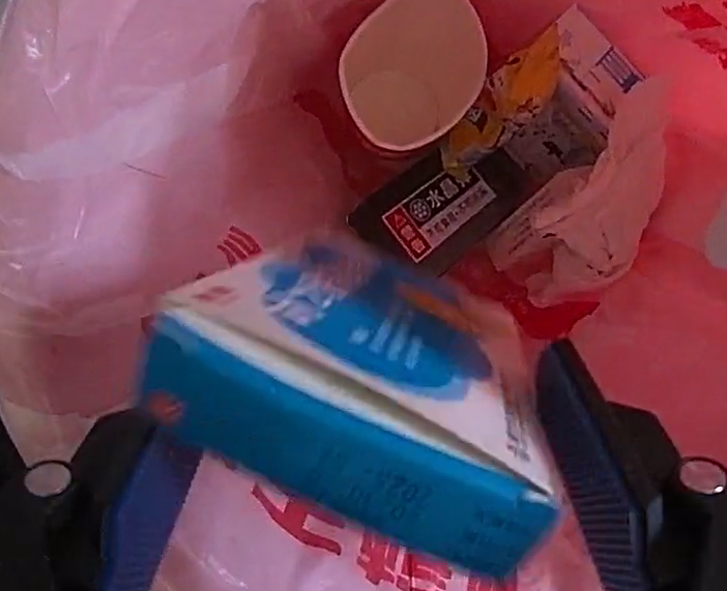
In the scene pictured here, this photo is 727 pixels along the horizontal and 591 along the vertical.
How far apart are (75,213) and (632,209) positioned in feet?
0.794

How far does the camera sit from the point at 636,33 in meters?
0.242

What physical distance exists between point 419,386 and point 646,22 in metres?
0.217

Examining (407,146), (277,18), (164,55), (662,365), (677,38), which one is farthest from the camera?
(407,146)

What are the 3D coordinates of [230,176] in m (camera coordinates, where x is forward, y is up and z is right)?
(0.207, 0.039, -0.045)

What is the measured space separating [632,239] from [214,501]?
22.5 cm

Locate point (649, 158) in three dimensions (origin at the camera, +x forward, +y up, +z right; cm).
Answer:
(26.2, 5.8, 12.9)

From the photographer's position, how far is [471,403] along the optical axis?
91mm

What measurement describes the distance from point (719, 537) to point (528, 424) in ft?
0.134

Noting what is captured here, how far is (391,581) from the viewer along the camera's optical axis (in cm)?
18.5

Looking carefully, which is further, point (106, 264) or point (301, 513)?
point (301, 513)

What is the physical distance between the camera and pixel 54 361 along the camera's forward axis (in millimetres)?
121

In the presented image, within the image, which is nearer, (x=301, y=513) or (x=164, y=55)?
(x=164, y=55)

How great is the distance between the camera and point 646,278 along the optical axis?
0.945 feet

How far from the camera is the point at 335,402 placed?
0.078m

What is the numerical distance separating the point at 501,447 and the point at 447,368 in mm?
22

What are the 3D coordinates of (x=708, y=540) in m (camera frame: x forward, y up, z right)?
(0.066, -0.032, 0.041)

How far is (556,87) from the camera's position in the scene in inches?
10.26

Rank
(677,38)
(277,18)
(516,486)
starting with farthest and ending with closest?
(677,38), (277,18), (516,486)

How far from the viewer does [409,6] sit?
25.6 centimetres

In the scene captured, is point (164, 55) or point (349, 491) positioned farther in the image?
point (164, 55)

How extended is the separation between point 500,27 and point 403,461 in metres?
0.267

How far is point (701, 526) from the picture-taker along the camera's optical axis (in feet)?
0.231
